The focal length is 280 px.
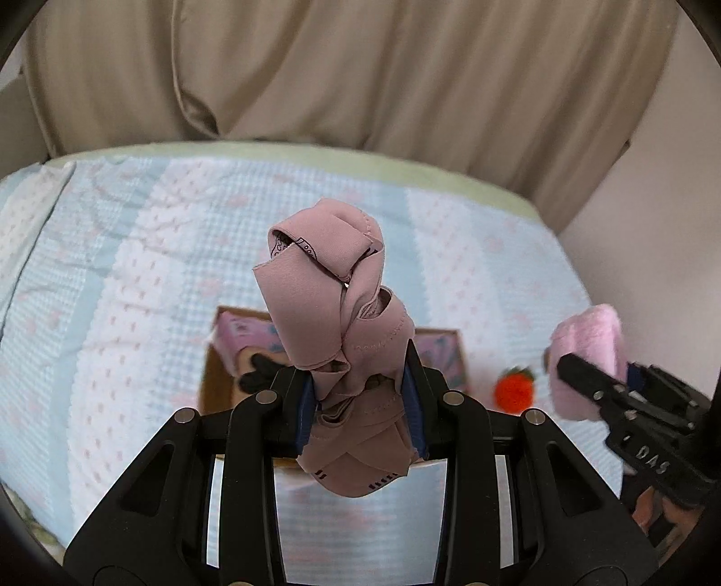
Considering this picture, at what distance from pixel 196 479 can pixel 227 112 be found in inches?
28.65

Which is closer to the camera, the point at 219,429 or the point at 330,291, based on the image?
the point at 219,429

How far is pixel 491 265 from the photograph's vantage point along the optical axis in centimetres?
65.6

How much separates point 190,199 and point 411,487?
73.5 centimetres

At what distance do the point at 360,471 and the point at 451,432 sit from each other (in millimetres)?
69

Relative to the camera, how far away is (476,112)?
590 mm

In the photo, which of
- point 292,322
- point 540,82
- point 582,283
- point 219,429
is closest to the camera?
point 219,429

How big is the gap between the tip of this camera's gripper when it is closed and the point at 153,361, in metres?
0.41

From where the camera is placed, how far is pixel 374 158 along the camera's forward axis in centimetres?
77.9

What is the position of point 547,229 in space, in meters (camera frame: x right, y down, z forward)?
(0.701, -0.191, 0.862)

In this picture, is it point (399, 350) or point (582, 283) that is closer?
point (399, 350)

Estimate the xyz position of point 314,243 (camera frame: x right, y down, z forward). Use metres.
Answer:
(-0.016, -0.013, 0.094)

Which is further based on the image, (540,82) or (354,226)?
(540,82)

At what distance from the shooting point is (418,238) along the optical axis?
638 millimetres

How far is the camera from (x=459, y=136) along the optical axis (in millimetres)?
657

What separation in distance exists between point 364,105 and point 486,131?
0.34 m

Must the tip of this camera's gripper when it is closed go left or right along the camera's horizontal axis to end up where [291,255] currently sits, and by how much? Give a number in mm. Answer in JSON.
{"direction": "left", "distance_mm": 23}

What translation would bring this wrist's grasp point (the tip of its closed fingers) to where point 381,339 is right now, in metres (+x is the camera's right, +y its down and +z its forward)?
(0.007, -0.014, -0.033)

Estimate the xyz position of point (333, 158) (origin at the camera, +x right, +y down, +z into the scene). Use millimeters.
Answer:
(-77, -342, 728)

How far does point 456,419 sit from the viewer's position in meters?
0.07

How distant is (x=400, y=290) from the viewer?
0.54 m

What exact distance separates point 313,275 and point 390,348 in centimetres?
3.8

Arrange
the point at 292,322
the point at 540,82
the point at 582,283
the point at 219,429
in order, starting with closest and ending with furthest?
the point at 219,429 < the point at 292,322 < the point at 540,82 < the point at 582,283

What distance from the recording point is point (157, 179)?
55.7 cm

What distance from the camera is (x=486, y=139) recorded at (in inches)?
26.53

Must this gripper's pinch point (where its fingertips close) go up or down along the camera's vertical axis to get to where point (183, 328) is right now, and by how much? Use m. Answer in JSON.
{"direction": "down", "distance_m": 0.046}

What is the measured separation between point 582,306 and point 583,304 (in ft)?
0.06
